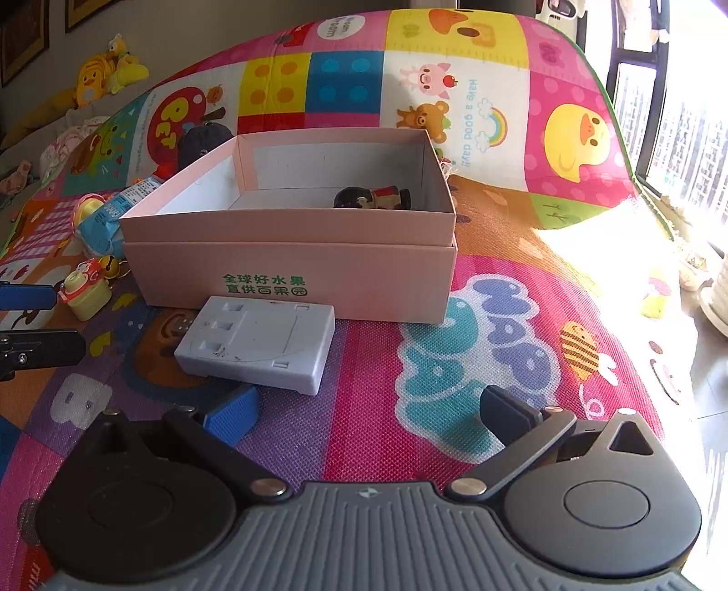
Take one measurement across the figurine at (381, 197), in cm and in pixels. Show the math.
Actual span ≈ 6.0 cm
Edges: (336, 196), (410, 198)
Span in pixels = √((410 − 336)² + (198 − 196)²) = 74 px
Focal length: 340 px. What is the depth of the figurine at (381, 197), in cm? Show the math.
Distance = focal length × actual span / span in pixels = 340 × 6.0 / 74 = 27.6 cm
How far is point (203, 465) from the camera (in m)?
0.066
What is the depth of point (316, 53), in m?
0.362
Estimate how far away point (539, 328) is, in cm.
18.4
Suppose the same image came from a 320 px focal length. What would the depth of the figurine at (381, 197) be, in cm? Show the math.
Distance = focal length × actual span / span in pixels = 320 × 6.0 / 74 = 25.9 cm
